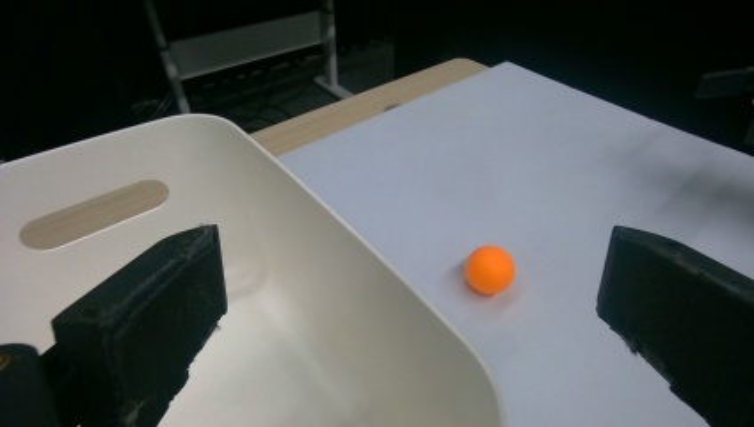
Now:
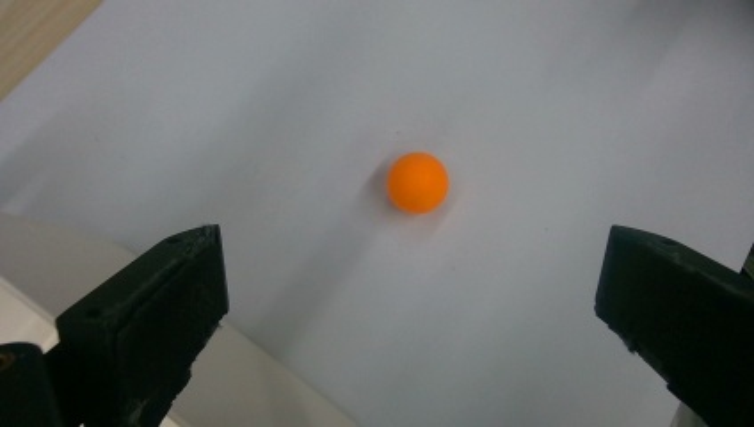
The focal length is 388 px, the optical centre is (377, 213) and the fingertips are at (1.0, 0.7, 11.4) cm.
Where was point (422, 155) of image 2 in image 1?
[494, 248]
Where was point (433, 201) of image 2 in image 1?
[501, 282]
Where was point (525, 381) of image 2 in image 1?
out of view
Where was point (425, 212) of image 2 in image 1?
[496, 294]
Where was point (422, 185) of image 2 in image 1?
[492, 267]
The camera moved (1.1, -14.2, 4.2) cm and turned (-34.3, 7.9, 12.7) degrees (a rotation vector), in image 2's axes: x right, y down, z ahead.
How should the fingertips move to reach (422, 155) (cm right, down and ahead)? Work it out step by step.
In image 1: (494, 248)
Lens distortion: small
Without the rotation = (494, 248) rotated by (34.3, -7.9, -12.7) degrees = (427, -24)
Disparity in y = -24 - 155 = -179 px
Pixels from centre = -24 - 213 = -237 px
Depth = (focal length * move down - pixels from centre * move ahead) / disparity = (388 * (-14.2) - (-237) * 4.2) / (-179) = (-5509.6 - (-995.4)) / (-179) = -4514.2 / (-179) = 25.2 cm
Right of the camera = (x - centre x) * depth / focal length = (422 - 377) * 25.2 / 388 = 2.9 cm
Down from the camera = (y - centre y) * depth / focal length = (155 - 213) * 25.2 / 388 = -3.8 cm
Offset = (right, down, depth) - fingertips = (2.9, -3.8, 25.2) - (1.0, 0.7, 11.4) = (1.9, -4.5, 13.8) cm
Is that point where the fingertips would close? no
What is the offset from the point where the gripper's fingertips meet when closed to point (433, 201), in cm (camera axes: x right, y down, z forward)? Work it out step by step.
In image 1: (501, 282)
Lens distortion: small
Without the rotation = (501, 282) rotated by (34.3, -7.9, -12.7) degrees = (437, 16)
Disparity in y = 16 - 201 = -185 px
Pixels from centre = 16 - 213 = -197 px
Depth = (focal length * move down - pixels from centre * move ahead) / disparity = (388 * (-14.2) - (-197) * 4.2) / (-185) = (-5509.6 - (-827.4)) / (-185) = -4682.2 / (-185) = 25.3 cm
Right of the camera = (x - centre x) * depth / focal length = (433 - 377) * 25.3 / 388 = 3.7 cm
Down from the camera = (y - centre y) * depth / focal length = (201 - 213) * 25.3 / 388 = -0.8 cm
Offset = (right, down, depth) - fingertips = (3.7, -0.8, 25.3) - (1.0, 0.7, 11.4) = (2.7, -1.5, 13.9) cm
Is that point where the fingertips would close? no
